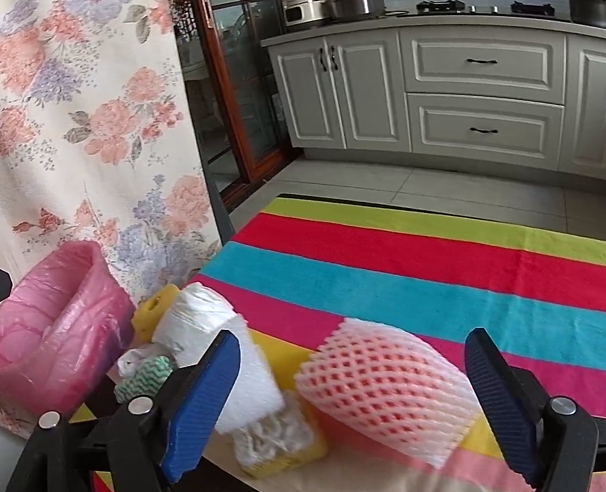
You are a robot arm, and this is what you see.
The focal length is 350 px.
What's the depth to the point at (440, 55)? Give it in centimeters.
127.0 centimeters

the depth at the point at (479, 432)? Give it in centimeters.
19.5 centimeters

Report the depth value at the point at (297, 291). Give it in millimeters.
362 millimeters

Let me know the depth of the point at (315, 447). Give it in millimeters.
203 millimeters

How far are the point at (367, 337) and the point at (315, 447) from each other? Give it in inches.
3.3 inches

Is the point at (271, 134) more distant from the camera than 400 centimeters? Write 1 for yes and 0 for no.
0

